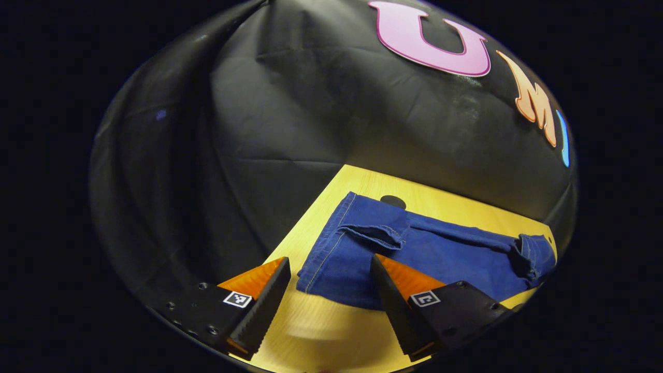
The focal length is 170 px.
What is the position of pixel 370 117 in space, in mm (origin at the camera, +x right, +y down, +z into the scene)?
(90, -186, 341)

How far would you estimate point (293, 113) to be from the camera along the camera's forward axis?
14.36 inches

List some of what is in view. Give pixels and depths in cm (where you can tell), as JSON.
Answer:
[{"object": "folded waist", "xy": [533, 254]}, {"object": "jeans", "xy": [440, 248], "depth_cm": 19.4}, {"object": "cuffs", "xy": [332, 243], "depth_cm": 19.5}]

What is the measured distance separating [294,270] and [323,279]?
37 mm

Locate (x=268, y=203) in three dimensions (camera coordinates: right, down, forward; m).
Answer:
(-0.189, 0.049, 0.465)

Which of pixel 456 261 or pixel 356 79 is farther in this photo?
pixel 356 79

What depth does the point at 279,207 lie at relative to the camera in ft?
1.550

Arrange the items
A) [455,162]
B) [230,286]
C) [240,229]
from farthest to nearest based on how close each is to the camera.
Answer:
1. [240,229]
2. [455,162]
3. [230,286]

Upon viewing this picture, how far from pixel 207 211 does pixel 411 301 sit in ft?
1.438

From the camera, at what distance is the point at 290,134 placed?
39.1 centimetres

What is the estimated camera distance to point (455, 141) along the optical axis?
0.294 m

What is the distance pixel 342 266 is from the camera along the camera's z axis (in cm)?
16.3

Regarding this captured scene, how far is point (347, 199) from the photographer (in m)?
0.289

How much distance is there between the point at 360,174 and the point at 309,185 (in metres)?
0.146

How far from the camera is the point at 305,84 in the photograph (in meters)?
0.321

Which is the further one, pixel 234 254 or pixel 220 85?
pixel 234 254

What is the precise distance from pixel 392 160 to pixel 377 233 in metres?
0.272

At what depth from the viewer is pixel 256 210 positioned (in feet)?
1.539
